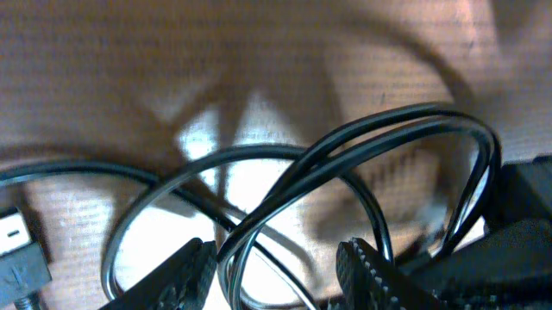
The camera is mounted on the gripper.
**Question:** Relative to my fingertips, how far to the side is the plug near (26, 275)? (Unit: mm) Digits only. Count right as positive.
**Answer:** -80

